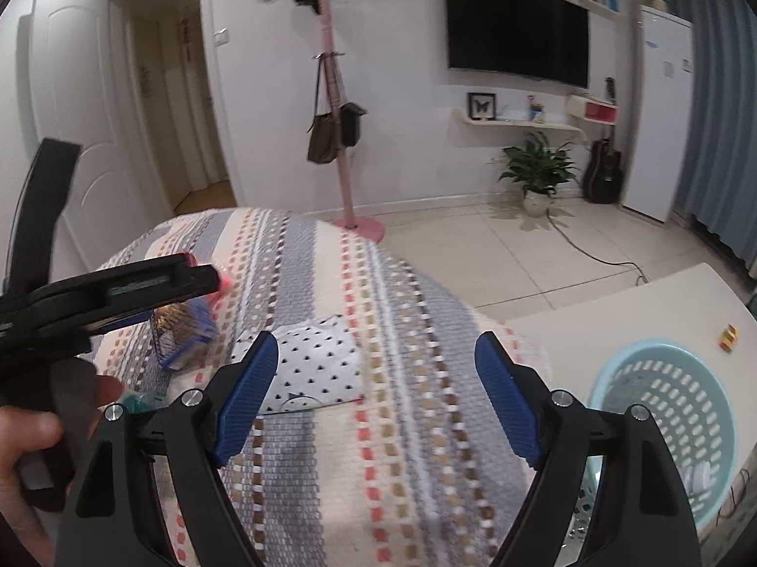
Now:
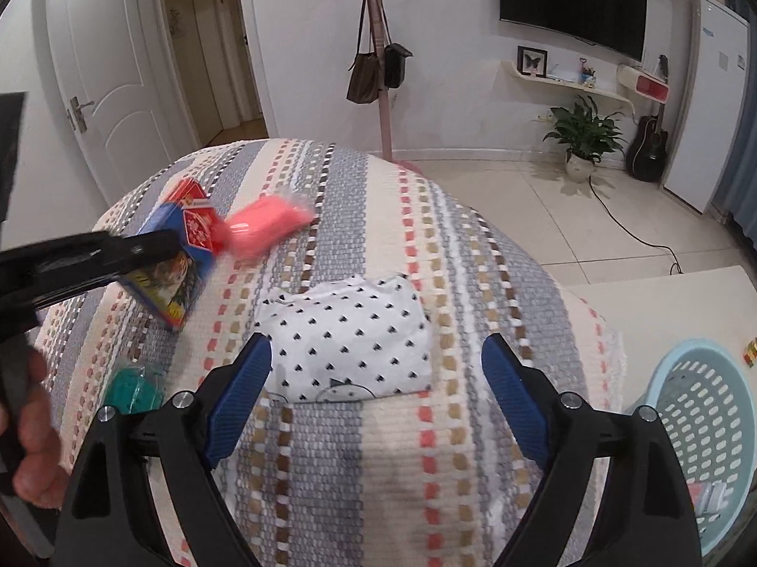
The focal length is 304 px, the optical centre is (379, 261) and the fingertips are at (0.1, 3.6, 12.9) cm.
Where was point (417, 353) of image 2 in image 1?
[351, 370]
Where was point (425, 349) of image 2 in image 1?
[356, 367]
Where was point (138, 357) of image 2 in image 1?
[137, 390]
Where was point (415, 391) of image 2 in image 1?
[353, 399]
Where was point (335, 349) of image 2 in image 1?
[290, 371]
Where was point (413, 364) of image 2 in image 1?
[348, 379]
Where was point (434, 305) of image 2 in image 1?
[366, 336]
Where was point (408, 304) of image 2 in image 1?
[342, 335]
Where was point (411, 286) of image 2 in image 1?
[346, 323]
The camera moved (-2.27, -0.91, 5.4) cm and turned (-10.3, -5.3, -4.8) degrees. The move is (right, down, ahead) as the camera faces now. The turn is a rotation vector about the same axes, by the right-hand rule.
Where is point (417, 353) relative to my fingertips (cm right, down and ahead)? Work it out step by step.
Same point in image 1: (351, 370)
Lens distortion: too large to triangulate
Depth: about 13.7 cm
Right of the camera: about 1.8 cm
Down from the camera: about 4.4 cm
From the fingertips = (right, down, depth) - fingertips = (1.8, 4.4, 13.7) - (0.1, 3.6, 12.9) = (1.7, 0.8, 0.8) cm
If I closed now, would that point be between the fingertips? maybe
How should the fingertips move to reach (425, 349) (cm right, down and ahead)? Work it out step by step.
Same point in image 1: (356, 367)
Lens distortion: small
Corrected for the turn = (356, 367) rotated by (10.3, 5.3, 4.8) degrees = (378, 307)
Shift in x = 378 - 425 = -47 px
Pixels from centre = 378 - 379 = -1 px
Depth = (focal length * move right - pixels from centre * move ahead) / shift = (304 * (-2.27) - (-1) * 5.4) / (-47) = (-690.08 - (-5.4)) / (-47) = -684.68 / (-47) = 14.6 cm
Right of the camera: about 2.3 cm
Down from the camera: about 4.4 cm
From the fingertips = (right, down, depth) - fingertips = (2.3, 4.4, 14.6) - (0.1, 3.6, 12.9) = (2.2, 0.8, 1.7) cm
If I closed now, would that point be between the fingertips? maybe
